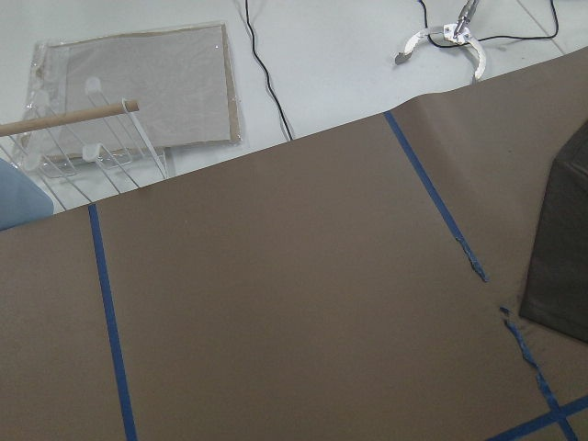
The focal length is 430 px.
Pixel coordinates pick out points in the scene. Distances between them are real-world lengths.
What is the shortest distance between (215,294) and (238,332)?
5.1 centimetres

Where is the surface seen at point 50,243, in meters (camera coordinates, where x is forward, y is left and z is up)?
(0.513, 0.294, -0.025)

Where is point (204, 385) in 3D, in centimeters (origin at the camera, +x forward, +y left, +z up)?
(44.1, 9.3, -16.8)

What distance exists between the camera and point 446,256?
0.49 metres

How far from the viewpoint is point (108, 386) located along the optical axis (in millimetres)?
443

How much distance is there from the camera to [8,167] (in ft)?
1.65

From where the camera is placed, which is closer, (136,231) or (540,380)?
(540,380)

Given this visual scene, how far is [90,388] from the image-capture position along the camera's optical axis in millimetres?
442

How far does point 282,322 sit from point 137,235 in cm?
20.5

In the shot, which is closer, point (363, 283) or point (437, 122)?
point (363, 283)

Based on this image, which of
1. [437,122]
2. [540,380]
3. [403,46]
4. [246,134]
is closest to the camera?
[540,380]

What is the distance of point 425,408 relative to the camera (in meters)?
0.43

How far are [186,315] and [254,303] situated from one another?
7.7 centimetres

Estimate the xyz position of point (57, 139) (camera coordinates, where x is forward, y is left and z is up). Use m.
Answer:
(0.675, 0.375, 0.133)

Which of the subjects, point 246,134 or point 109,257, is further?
point 246,134

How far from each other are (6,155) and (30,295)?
0.30 metres

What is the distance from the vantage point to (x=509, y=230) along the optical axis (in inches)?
19.92

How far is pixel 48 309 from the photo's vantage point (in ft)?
1.57

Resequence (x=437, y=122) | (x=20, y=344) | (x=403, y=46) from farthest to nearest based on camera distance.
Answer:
(x=403, y=46)
(x=437, y=122)
(x=20, y=344)

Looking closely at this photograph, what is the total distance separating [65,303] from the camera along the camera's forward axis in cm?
48.1

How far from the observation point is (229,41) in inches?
31.05

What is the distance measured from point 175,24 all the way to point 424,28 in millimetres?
463

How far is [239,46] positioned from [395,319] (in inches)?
22.57
